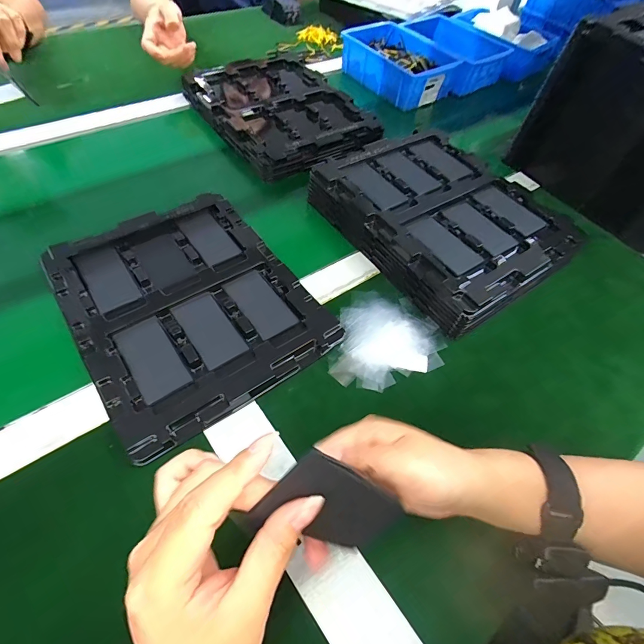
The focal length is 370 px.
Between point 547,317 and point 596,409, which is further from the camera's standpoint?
point 547,317

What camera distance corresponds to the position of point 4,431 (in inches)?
12.37

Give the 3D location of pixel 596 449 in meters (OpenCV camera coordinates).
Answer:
(0.256, 0.119, 0.348)

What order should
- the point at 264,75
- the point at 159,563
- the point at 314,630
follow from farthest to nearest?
the point at 264,75
the point at 314,630
the point at 159,563

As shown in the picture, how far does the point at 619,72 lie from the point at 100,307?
2.215ft

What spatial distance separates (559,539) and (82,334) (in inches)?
16.90

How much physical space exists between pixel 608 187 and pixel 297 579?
0.72 meters

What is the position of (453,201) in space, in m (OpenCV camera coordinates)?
(0.165, -0.151, 0.466)

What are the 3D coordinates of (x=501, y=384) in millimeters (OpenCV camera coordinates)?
(184, 64, 382)

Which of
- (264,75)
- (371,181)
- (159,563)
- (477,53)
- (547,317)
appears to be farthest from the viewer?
(477,53)

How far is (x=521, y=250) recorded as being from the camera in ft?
1.40

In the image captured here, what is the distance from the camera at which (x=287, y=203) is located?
52.6 cm

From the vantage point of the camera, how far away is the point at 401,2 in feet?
2.50

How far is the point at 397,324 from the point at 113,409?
281 mm

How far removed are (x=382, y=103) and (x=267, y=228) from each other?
1.201 ft

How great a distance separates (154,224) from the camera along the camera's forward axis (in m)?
0.45

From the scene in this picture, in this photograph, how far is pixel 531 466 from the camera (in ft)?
0.88

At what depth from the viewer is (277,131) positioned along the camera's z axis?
56.1 centimetres

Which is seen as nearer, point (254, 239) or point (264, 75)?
point (254, 239)

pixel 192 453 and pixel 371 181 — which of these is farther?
pixel 371 181

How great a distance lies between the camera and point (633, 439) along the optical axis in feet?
1.19

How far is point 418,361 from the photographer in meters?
0.38

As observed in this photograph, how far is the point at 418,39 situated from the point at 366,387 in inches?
27.89
